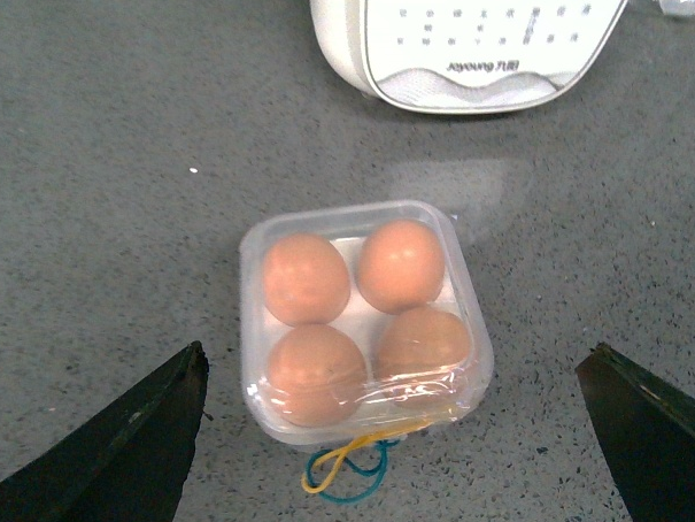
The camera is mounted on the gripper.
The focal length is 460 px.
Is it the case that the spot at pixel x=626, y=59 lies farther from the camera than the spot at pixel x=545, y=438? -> Yes
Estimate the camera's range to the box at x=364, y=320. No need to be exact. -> About 19 cm
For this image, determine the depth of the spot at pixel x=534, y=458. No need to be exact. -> About 21 cm
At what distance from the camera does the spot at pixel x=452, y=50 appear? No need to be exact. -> About 27 cm
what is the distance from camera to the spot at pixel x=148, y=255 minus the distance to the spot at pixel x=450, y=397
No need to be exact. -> About 10 cm
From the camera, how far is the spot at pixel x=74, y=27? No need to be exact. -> About 41 cm
